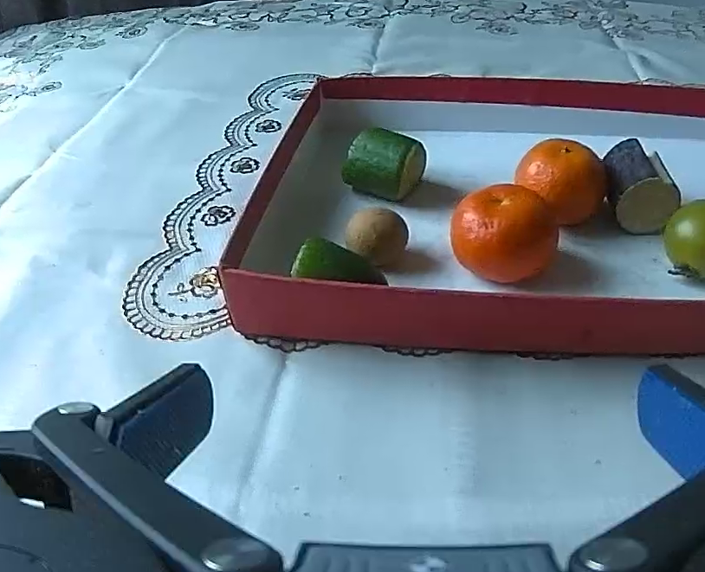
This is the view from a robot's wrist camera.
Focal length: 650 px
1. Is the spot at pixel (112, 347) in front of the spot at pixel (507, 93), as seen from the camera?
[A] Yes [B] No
A
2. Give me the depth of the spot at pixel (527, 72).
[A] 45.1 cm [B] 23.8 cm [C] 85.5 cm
A
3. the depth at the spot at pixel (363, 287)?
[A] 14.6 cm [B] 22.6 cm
B
